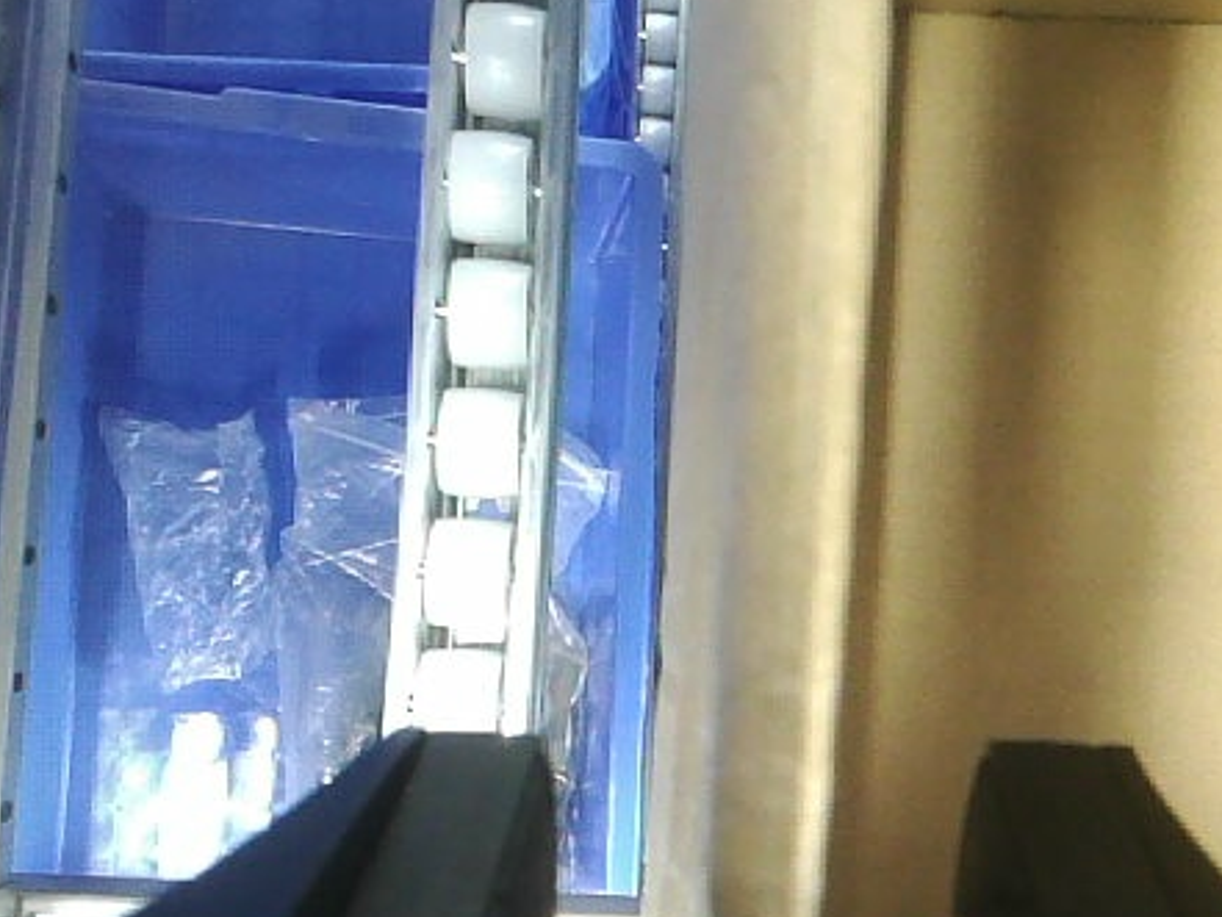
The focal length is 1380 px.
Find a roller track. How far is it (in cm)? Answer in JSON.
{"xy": [477, 353], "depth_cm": 39.2}
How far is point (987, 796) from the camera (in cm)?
11.4
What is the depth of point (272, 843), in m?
0.096
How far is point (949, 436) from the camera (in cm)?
33.9
